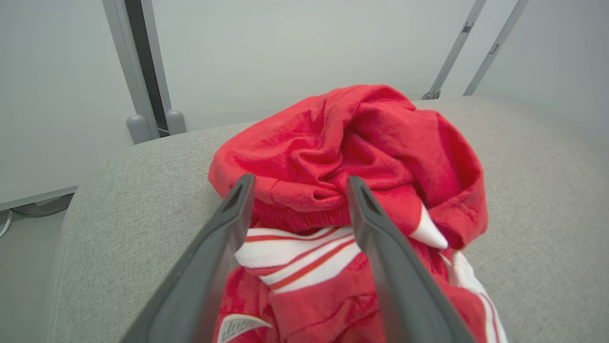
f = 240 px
Depth order question: does the surface at <501, 22> come after the surface at <158, 228> going away from the camera?
Answer: Yes.
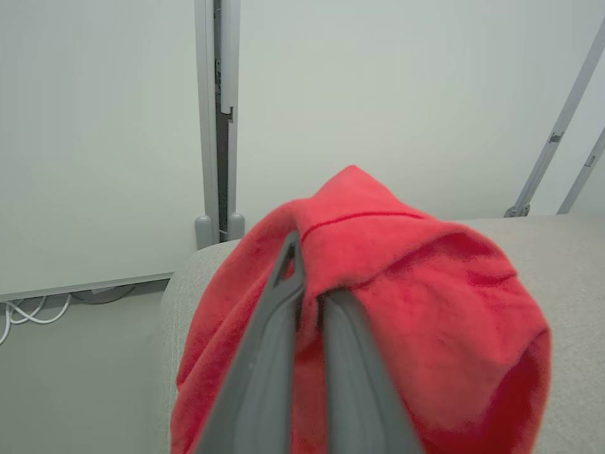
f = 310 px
Depth order question: does the surface at <232, 272> come after the surface at <329, 48> going away from the camera?
Answer: No.
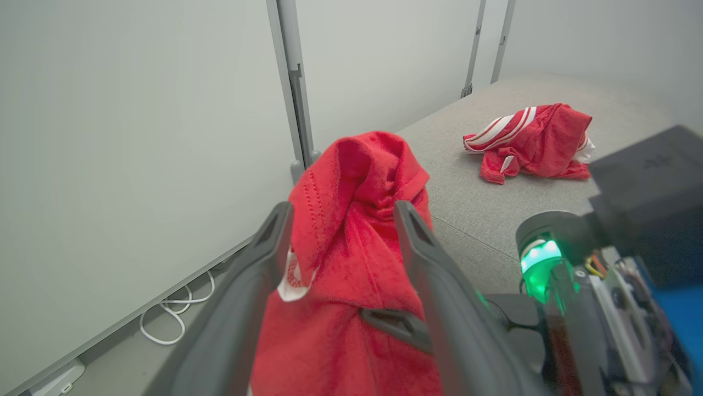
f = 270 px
Depth order question: does the surface at <286, 121> come after the surface at <463, 287> going away from the camera?
Answer: Yes.
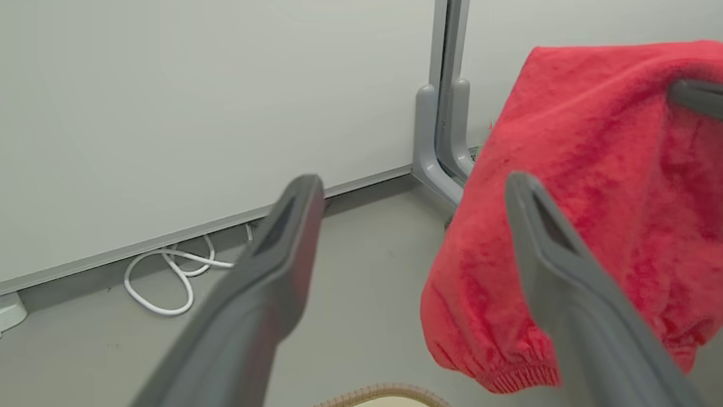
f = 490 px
Depth order question: does the surface at <721, 243> come after the surface at <169, 97> going away from the camera?
Answer: No.
